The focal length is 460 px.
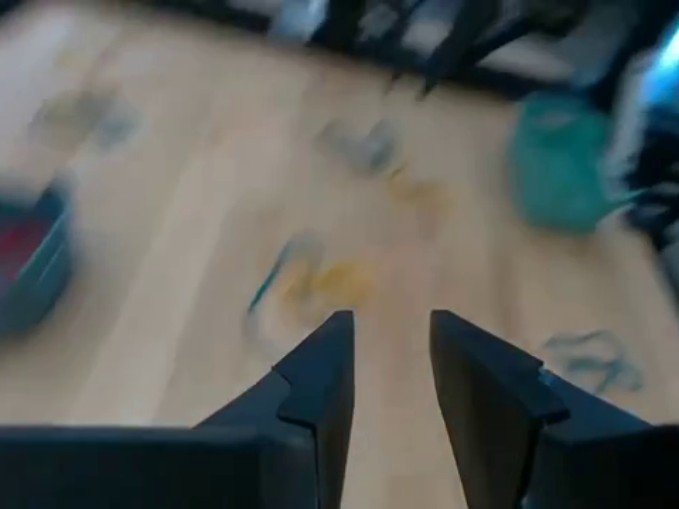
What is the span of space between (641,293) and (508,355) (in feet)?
1.412

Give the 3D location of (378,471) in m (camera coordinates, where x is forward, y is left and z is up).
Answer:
(0.276, -0.024, -0.132)

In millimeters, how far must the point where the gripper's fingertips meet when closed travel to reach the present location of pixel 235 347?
222

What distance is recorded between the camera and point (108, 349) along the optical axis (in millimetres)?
293

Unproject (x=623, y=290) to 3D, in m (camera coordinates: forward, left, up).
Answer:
(0.421, -0.267, -0.034)

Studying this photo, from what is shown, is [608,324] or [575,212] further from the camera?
[575,212]

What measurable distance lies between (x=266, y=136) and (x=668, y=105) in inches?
23.87

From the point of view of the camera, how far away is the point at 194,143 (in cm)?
43.6

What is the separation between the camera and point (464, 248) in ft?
1.365

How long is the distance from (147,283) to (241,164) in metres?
0.152

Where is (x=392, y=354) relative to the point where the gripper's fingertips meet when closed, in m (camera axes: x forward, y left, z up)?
(0.222, -0.026, -0.052)

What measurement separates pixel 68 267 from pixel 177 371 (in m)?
0.104

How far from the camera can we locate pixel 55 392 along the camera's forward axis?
0.271 meters

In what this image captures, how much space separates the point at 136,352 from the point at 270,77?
0.367 meters

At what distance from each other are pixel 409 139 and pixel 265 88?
0.173 metres

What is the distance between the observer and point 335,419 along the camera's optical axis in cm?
7.3

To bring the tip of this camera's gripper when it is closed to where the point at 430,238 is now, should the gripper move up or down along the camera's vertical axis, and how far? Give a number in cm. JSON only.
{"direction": "up", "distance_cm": 3.5}

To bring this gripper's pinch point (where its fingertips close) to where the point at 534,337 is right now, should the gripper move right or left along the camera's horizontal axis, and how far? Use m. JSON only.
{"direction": "right", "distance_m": 0.145}

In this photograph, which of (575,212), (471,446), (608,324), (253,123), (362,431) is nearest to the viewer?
(471,446)

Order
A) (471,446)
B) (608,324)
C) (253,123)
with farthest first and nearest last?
(253,123) → (608,324) → (471,446)

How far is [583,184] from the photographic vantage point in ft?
1.677

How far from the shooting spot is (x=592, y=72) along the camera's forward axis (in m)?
0.657

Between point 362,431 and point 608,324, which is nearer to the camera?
point 362,431

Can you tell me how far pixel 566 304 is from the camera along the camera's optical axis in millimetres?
396

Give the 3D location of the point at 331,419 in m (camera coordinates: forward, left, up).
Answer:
(0.068, 0.001, -0.024)

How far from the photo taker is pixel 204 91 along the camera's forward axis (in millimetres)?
494
